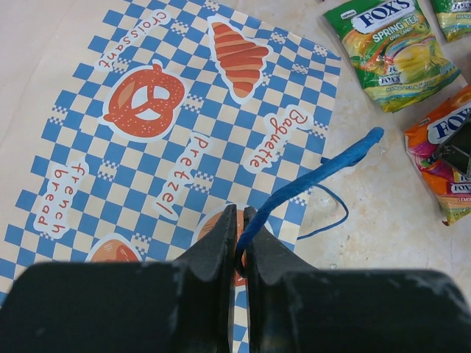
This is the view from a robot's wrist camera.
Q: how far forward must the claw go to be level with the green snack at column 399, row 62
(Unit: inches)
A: The green snack at column 399, row 62 is 10.9 inches ahead.
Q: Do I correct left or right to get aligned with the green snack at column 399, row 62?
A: My answer: right.
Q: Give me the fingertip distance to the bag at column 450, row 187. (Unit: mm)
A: I'd put it at 348 millimetres.
